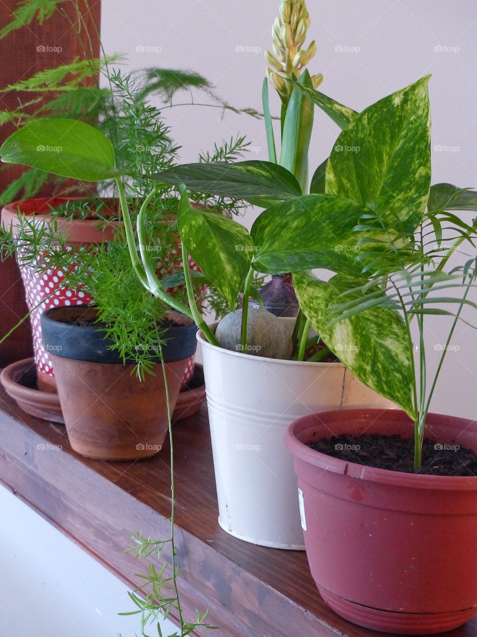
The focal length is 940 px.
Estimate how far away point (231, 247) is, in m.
0.517
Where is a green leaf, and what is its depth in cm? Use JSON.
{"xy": [386, 157], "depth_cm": 52.2}
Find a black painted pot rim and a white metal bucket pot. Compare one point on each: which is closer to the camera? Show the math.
Black painted pot rim: at (99, 345), depth ≈ 69.7 cm
White metal bucket pot: at (262, 431), depth ≈ 59.0 cm
Compare the depths: 59.0 < 69.7
Answer: white metal bucket pot
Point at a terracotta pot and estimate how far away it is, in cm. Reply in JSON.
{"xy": [113, 387], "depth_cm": 70.9}
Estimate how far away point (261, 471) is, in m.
0.595
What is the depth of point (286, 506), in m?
0.595
